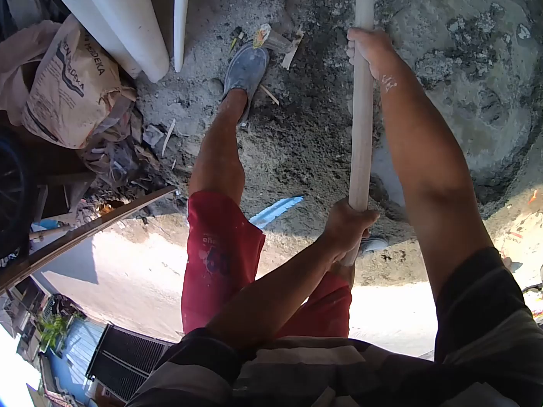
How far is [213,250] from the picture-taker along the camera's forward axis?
1.294 feet

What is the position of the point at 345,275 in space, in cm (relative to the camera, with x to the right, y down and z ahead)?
(28.9, 29.4, 89.4)

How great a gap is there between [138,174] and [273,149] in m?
0.72

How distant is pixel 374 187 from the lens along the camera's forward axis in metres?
0.76

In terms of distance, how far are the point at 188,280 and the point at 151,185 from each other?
0.95 m

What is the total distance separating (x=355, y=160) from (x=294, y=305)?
10.30 inches

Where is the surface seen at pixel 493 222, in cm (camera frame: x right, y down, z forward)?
(123.5, 12.1, 90.3)

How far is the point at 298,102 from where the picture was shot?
72.1 centimetres

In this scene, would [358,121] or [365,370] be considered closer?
[365,370]

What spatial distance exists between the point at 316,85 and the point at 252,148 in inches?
12.35

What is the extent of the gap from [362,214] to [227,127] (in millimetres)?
365

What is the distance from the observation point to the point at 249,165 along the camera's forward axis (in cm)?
90.3

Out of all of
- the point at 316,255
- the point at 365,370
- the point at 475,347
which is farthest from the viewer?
the point at 316,255

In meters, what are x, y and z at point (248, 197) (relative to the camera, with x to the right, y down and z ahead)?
(-0.106, -0.029, 1.096)

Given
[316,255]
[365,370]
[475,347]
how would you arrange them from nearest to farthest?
[475,347]
[365,370]
[316,255]

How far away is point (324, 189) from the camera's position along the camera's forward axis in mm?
933

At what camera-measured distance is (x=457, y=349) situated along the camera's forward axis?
137 mm

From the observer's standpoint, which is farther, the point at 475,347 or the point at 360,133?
the point at 360,133

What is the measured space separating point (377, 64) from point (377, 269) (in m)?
1.28

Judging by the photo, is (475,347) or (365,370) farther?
(365,370)

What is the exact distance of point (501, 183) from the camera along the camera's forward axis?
2.021ft

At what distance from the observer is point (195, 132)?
75.3cm

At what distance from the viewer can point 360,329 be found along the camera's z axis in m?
1.91
